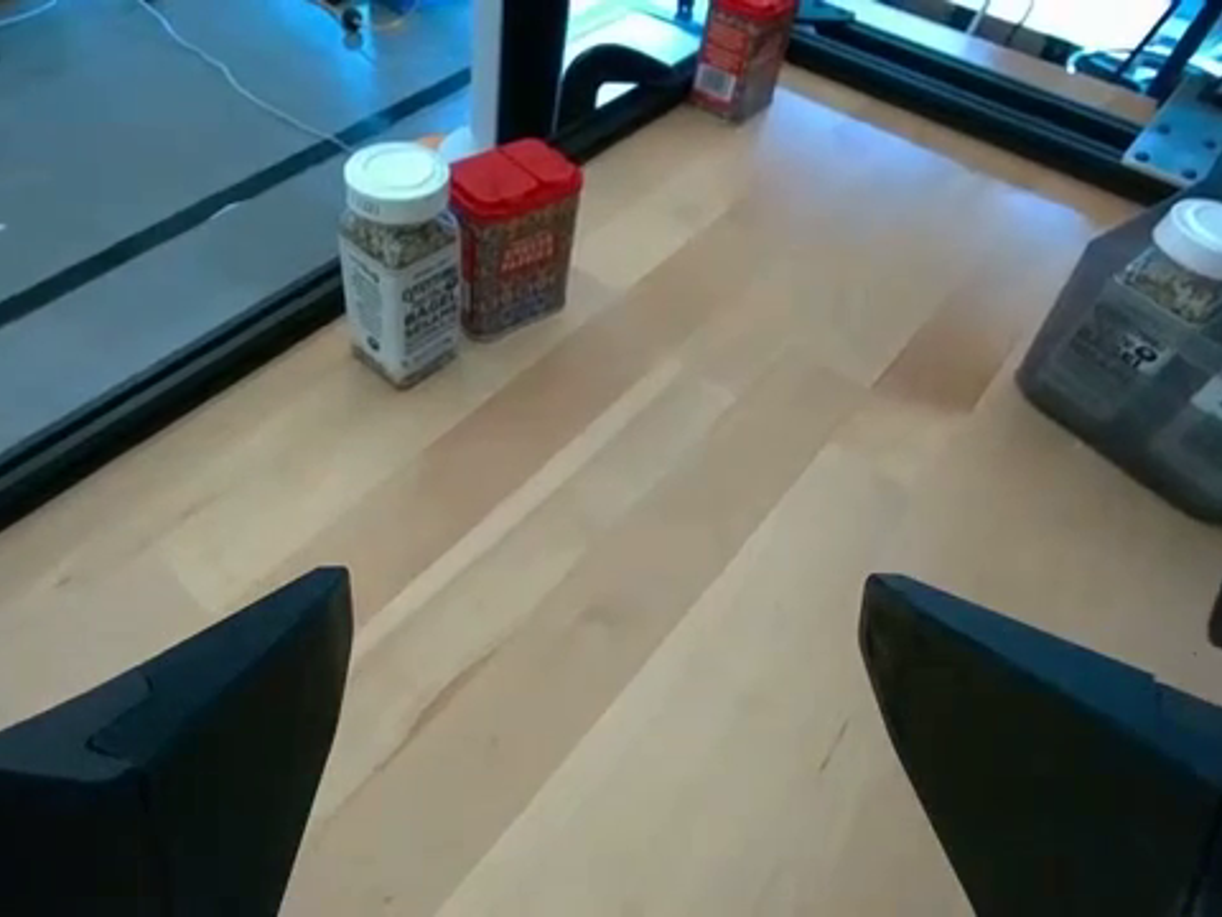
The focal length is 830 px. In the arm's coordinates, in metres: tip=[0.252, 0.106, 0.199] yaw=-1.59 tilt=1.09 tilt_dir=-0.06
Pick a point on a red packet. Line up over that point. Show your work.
Red packet: pixel (512, 235)
Going straight down, the gripper lands: below the picture
Error right in the picture ≈ -0.002 m
Error up in the picture ≈ 0.293 m
Picture right, in the arm's axes = (cos(yaw), sin(yaw)) = (cos(-1.59), sin(-1.59)) = (-0.019, -1.000)
Picture up, in the arm's axes = (-sin(yaw), cos(yaw)) = (1.000, -0.019)
Move = error right × picture right + error up × picture up = -0.002 × (-0.019, -1.000) + 0.293 × (1.000, -0.019) = (0.293, -0.004) m
New position = tip + move = (0.252, 0.106) + (0.293, -0.004) = (0.545, 0.102) m
Length of the move = √(0.293² + (-0.004)²) = 0.293 m
Lined up already (within 0.02 m)? 0.293 ≥ 0.02, so no
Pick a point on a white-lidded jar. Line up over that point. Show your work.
White-lidded jar: pixel (400, 258)
Going straight down, the gripper lands: below the picture
Error right in the picture ≈ -0.051 m
Error up in the picture ≈ 0.247 m
Picture right, in the arm's axes = (cos(yaw), sin(yaw)) = (cos(-1.59), sin(-1.59)) = (-0.019, -1.000)
Picture up, in the arm's axes = (-sin(yaw), cos(yaw)) = (1.000, -0.019)
Move = error right × picture right + error up × picture up = -0.051 × (-0.019, -1.000) + 0.247 × (1.000, -0.019) = (0.248, 0.046) m
New position = tip + move = (0.252, 0.106) + (0.248, 0.046) = (0.500, 0.152) m
Length of the move = √(0.248² + 0.046²) = 0.252 m
Lined up already (within 0.02 m)? 0.252 ≥ 0.02, so no
